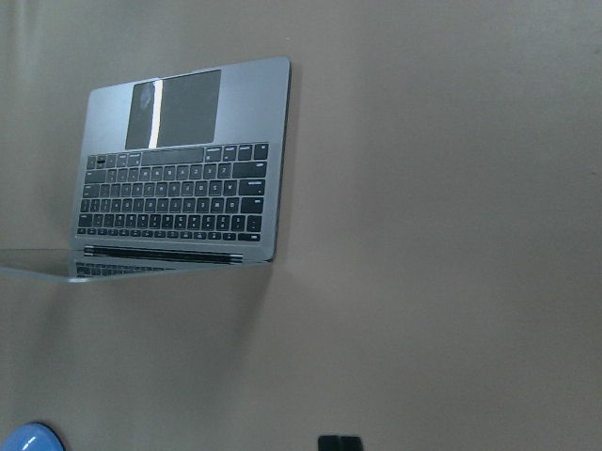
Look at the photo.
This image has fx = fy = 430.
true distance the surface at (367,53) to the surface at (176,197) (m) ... 0.25
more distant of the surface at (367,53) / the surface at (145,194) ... surface at (145,194)
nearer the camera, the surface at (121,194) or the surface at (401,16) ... surface at (401,16)
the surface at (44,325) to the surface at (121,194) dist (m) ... 0.21
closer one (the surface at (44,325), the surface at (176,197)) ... surface at (176,197)
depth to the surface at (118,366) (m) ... 0.50
